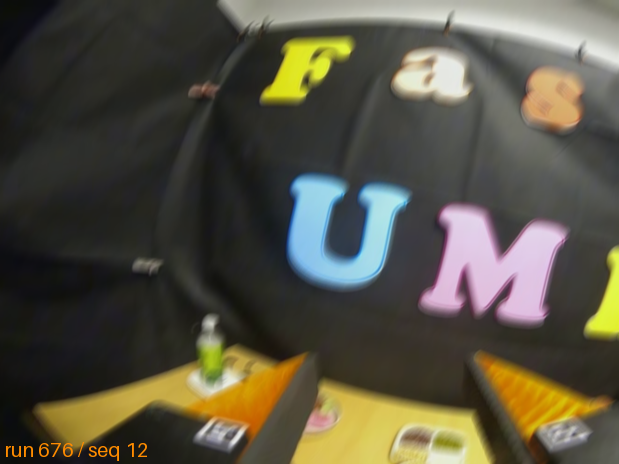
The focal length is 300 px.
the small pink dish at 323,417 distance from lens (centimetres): 60.1
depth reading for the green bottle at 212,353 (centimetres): 66.3
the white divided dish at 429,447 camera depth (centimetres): 46.4
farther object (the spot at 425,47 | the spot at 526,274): spot at 425,47
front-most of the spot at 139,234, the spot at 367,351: spot at 367,351
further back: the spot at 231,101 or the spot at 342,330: spot at 231,101
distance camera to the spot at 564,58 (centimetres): 57.3
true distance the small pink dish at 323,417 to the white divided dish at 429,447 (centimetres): 25.9
